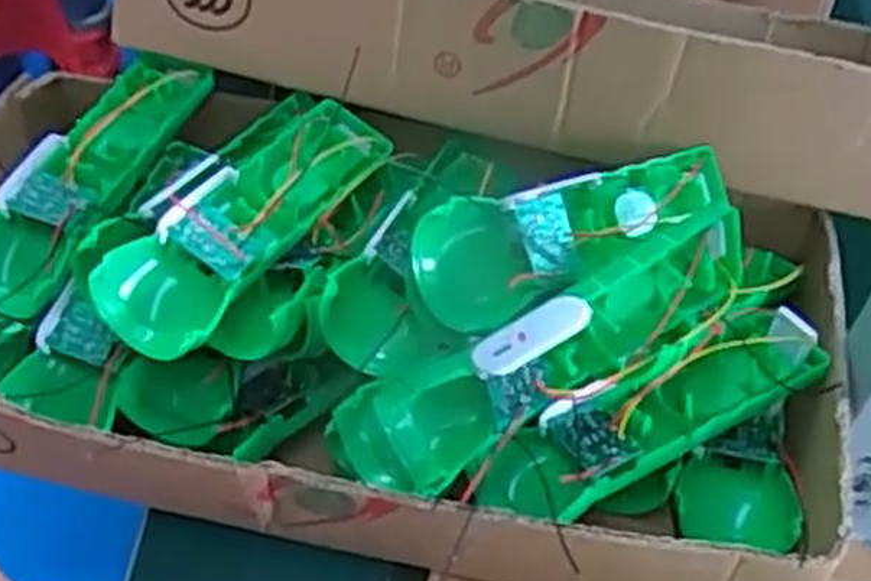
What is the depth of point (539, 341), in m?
0.396
